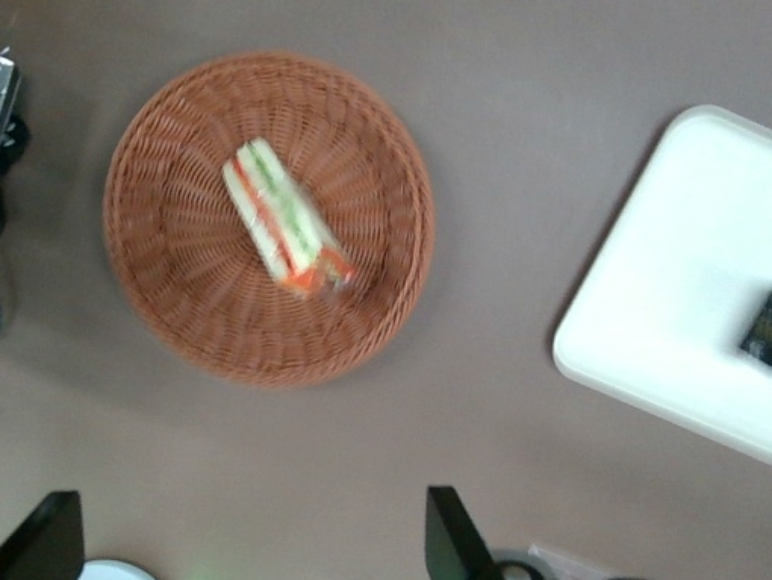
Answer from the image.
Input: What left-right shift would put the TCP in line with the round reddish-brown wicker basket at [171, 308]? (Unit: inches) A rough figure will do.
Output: 6in to the left
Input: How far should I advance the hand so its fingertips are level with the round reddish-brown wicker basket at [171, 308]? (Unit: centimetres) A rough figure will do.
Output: roughly 41cm
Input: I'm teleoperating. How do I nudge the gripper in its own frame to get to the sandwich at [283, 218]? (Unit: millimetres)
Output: 26mm to the left, 66mm up, 316mm forward
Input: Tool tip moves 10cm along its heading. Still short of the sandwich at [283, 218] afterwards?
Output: yes
